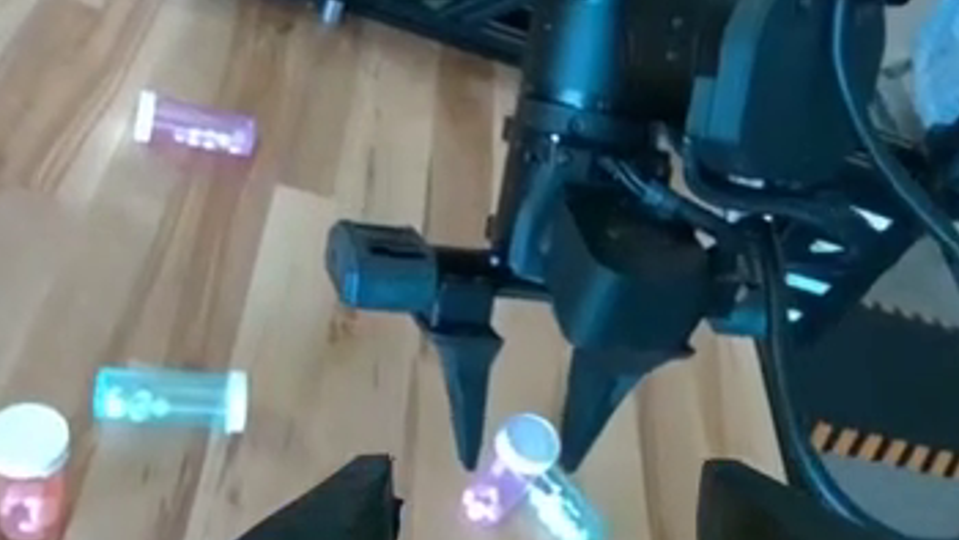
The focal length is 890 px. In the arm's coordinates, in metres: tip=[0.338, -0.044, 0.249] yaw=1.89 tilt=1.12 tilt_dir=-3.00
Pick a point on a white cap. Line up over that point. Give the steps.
White cap: pixel (23, 445)
Going straight down, the gripper lands: below the image
Offset right in the image ~ -0.106 m
Offset up in the image ~ 0.118 m
Image right, in the arm's axes = (cos(yaw), sin(yaw)) = (cos(1.89), sin(1.89)) = (-0.314, 0.949)
Image up, in the arm's axes = (-sin(yaw), cos(yaw)) = (-0.949, -0.314)
Move = offset right * image right + offset up * image up = -0.106 * (-0.314, 0.949) + 0.118 * (-0.949, -0.314) = (-0.079, -0.138) m
Target = tip + move = (0.338, -0.044) + (-0.079, -0.138) = (0.259, -0.182) m
Length of the move = sqrt((-0.079)**2 + (-0.138)**2) = 0.159 m
Lined up to begin with (within 0.02 m)? 0.159 >= 0.02, so no
